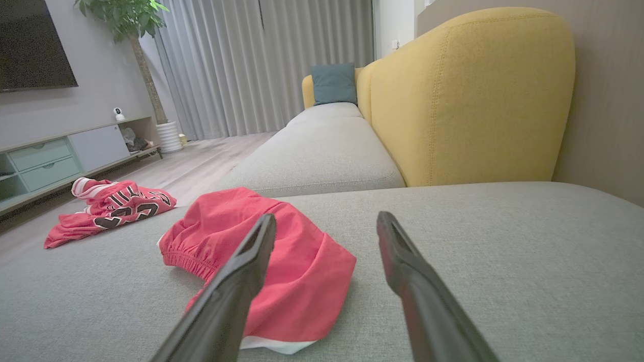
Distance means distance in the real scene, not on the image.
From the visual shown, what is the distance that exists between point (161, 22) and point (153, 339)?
3.786 m

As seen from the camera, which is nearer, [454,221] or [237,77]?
[454,221]

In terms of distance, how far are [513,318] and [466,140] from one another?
1.386ft

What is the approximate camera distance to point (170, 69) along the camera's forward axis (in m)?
3.682

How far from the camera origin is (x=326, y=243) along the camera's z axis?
23.4 cm

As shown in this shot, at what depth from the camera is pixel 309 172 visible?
694 mm

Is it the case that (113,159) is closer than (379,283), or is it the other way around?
(379,283)

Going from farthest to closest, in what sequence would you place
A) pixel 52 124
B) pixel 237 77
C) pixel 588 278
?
pixel 237 77 → pixel 52 124 → pixel 588 278

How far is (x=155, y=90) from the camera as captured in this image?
3.232 meters

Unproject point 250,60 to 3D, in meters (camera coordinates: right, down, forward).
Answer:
(-0.996, -1.661, 3.590)

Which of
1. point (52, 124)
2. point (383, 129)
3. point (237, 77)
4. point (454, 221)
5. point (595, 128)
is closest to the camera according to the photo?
point (454, 221)

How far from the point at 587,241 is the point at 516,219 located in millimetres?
73

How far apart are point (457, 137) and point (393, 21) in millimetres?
2126

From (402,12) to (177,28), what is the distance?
10.253 ft

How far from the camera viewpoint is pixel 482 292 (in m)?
0.218

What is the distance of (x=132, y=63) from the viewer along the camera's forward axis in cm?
309.7

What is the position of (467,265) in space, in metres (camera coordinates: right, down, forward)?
(0.150, 0.087, 0.249)

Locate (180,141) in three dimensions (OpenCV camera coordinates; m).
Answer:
(-1.913, -0.539, 3.433)

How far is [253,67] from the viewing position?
11.872 feet

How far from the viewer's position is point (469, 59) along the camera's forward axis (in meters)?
0.489

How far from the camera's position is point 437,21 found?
4.155 feet

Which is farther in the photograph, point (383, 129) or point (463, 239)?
point (383, 129)

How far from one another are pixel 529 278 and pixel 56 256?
2.166ft
